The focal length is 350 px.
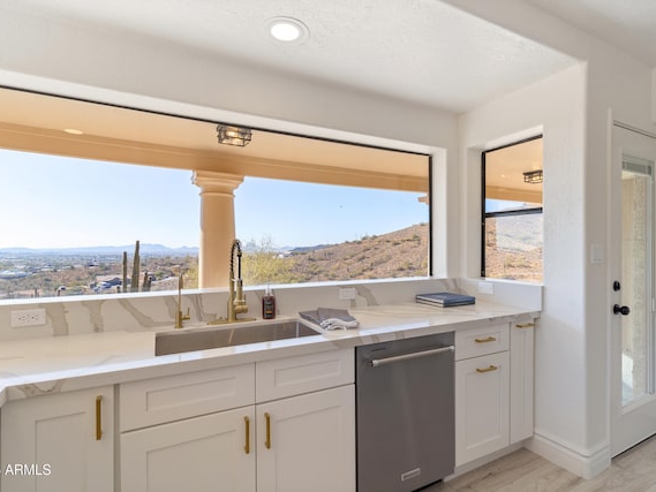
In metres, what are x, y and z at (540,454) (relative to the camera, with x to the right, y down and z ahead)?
(1.29, 1.27, 2.11)

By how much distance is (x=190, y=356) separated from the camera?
4.40 feet

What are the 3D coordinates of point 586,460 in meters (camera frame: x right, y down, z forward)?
(1.42, 1.18, 1.89)

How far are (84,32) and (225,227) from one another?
121 cm

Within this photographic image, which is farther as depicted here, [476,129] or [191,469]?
[476,129]

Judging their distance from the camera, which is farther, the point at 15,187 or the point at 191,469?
the point at 15,187

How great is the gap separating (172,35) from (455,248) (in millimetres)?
2257

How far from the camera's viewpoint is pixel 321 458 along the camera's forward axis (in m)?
1.55

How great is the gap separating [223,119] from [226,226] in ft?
2.25

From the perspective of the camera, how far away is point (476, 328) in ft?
6.41

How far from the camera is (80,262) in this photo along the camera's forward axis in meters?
1.97

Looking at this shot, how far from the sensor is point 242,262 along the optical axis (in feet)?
7.61

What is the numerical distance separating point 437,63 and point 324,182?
1.10 metres

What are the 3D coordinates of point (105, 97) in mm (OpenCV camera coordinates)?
(-1105, -740, 1790)

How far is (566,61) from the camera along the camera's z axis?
189 cm

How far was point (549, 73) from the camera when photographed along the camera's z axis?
2.04 meters

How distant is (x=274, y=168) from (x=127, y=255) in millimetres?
1079

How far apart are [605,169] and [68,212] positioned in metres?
3.05

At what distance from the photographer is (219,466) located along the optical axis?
4.49 feet

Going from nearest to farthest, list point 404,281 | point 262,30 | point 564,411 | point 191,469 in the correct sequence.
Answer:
point 191,469
point 262,30
point 564,411
point 404,281

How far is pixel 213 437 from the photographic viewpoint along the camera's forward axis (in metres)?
1.36

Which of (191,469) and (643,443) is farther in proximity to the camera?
(643,443)

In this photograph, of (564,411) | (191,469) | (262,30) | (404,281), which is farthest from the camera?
(404,281)
